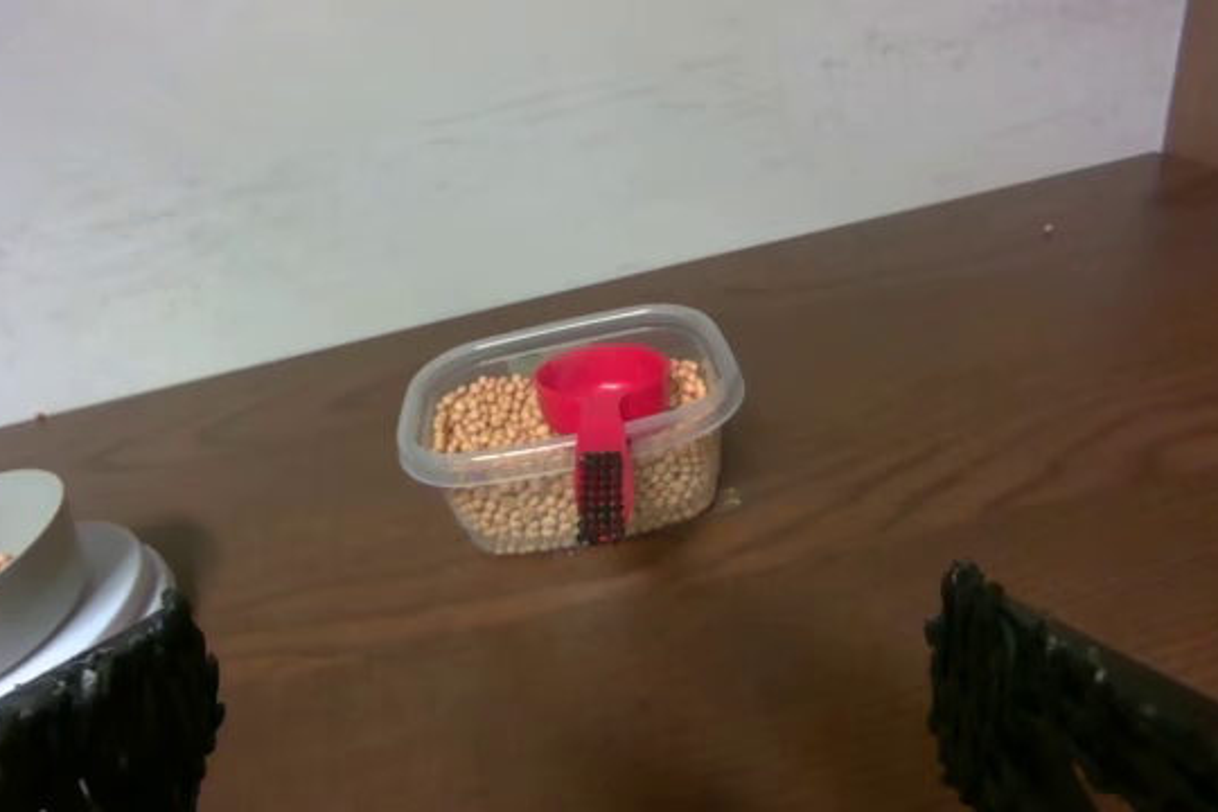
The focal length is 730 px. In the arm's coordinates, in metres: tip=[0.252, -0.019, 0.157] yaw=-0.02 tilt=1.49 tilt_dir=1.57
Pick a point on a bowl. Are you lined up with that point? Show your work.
Bowl: pixel (3, 515)
Where the gripper would land if lowered straight down: below the picture
Error right in the picture ≈ -0.300 m
Error up in the picture ≈ 0.219 m
Picture right, in the arm's axes = (cos(yaw), sin(yaw)) = (cos(-0.02), sin(-0.02)) = (1.000, -0.020)
Picture up, in the arm's axes = (-sin(yaw), cos(yaw)) = (0.020, 1.000)
Move = error right · picture right + error up · picture up = -0.300 · (1.000, -0.020) + 0.219 · (0.020, 1.000) = (-0.296, 0.225) m
Goal = tip + move = (0.252, -0.019) + (-0.296, 0.225) = (-0.044, 0.206) m
Distance to move = √((-0.296)² + 0.225²) = 0.372 m
Lined up (within 0.02 m)? 0.372 ≥ 0.02, so no
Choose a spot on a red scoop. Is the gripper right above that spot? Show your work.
Red scoop: pixel (603, 382)
Where the gripper would land if lowered straight down: below the picture
Error right in the picture ≈ 0.003 m
Error up in the picture ≈ 0.243 m
Picture right, in the arm's axes = (cos(yaw), sin(yaw)) = (cos(-0.02), sin(-0.02)) = (1.000, -0.020)
Picture up, in the arm's axes = (-sin(yaw), cos(yaw)) = (0.020, 1.000)
Move = error right · picture right + error up · picture up = 0.003 · (1.000, -0.020) + 0.243 · (0.020, 1.000) = (0.008, 0.243) m
Goal = tip + move = (0.252, -0.019) + (0.008, 0.243) = (0.260, 0.224) m
Distance to move = √(0.008² + 0.243²) = 0.243 m
Lined up (within 0.02 m)? 0.243 ≥ 0.02, so no
